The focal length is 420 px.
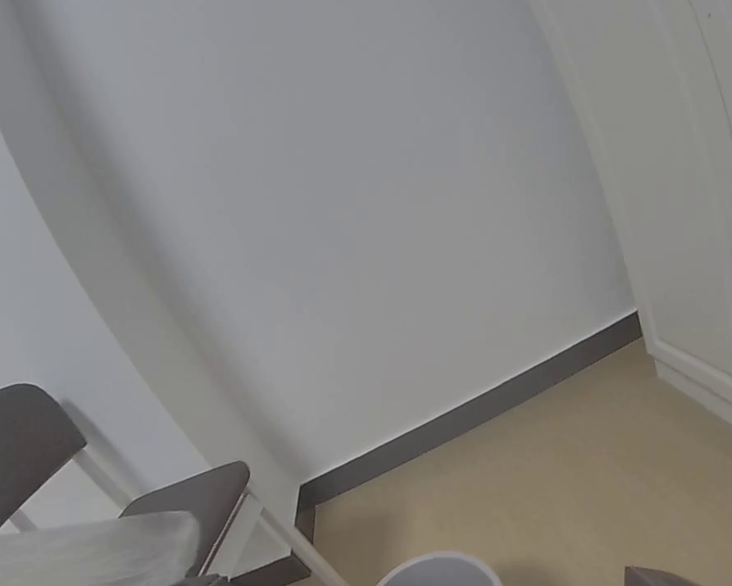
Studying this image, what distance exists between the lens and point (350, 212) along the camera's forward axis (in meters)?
1.043

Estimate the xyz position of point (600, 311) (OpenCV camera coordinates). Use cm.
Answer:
(67.9, 3.8, 112.1)

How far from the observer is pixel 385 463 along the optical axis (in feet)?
3.886

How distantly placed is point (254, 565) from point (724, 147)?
4.233 ft

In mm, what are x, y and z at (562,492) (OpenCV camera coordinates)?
(429, 428, 794)

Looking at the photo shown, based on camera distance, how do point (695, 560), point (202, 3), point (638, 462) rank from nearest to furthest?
point (695, 560) → point (638, 462) → point (202, 3)

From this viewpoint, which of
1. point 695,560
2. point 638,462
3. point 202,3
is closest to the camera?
point 695,560

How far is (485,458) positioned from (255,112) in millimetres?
1041

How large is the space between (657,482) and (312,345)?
88.0cm

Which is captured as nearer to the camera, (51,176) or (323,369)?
(51,176)

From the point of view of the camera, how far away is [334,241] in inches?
41.55

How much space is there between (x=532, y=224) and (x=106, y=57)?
45.70 inches

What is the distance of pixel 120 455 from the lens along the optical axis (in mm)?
850

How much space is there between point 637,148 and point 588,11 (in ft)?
0.848

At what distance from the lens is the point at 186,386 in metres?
0.954

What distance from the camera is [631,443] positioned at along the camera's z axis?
80.6 cm

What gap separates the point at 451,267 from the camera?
42.51 inches

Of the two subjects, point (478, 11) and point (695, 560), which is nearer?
point (695, 560)

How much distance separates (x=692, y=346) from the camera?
2.393 ft

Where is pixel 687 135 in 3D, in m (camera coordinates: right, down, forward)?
(0.481, -0.265, 0.534)

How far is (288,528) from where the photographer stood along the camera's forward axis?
28.98 inches

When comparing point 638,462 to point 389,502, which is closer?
point 638,462

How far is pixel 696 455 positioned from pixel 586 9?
0.887 metres
